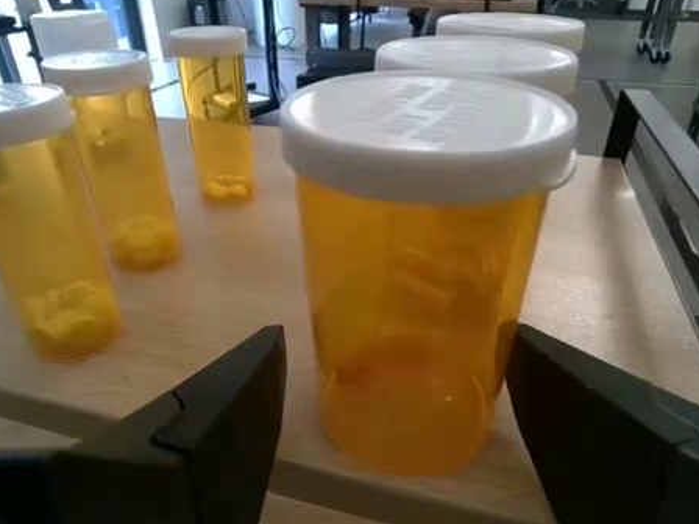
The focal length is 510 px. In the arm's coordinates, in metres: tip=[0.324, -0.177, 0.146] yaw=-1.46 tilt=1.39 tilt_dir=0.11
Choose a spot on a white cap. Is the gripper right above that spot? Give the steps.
White cap: at (409, 138)
Going straight down, the gripper lands at: (403, 343)
Error right in the image: about -0.002 m
Error up in the image: about -0.022 m (measured parallel to the ground, though from here the point appears above the landing spot)
Image right, in the arm's axes = (cos(yaw), sin(yaw)) = (cos(-1.46), sin(-1.46)) = (0.111, -0.994)
Image up, in the arm's axes = (-sin(yaw), cos(yaw)) = (0.994, 0.111)
Move = error right * image right + error up * image up = -0.002 * (0.111, -0.994) + (-0.022) * (0.994, 0.111) = (-0.022, 0.000) m
Goal = tip + move = (0.324, -0.177) + (-0.022, 0.000) = (0.302, -0.177) m
Distance to move = sqrt((-0.022)^2 + 0.000^2) = 0.022 m
Lined up (within 0.02 m)? 0.022 >= 0.02, so no
